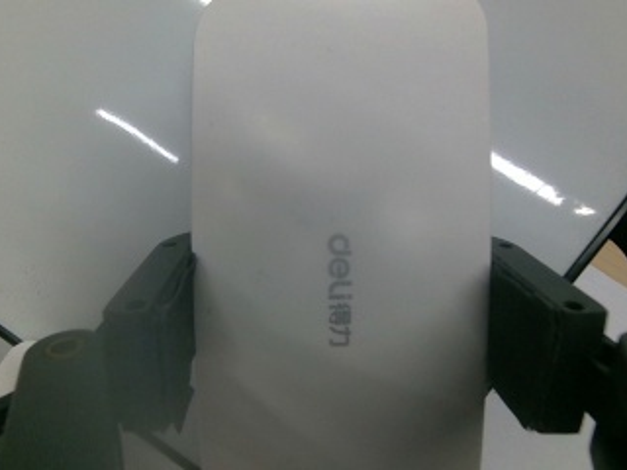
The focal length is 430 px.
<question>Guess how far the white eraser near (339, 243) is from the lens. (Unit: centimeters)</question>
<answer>8 centimeters.</answer>
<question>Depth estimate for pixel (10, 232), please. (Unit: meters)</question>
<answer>0.12 meters.</answer>
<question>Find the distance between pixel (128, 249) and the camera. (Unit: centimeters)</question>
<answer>12 centimeters.</answer>
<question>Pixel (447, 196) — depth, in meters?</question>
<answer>0.09 meters.</answer>
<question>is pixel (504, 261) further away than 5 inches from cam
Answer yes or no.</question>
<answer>No.</answer>
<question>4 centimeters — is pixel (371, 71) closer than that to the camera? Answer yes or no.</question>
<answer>No.</answer>
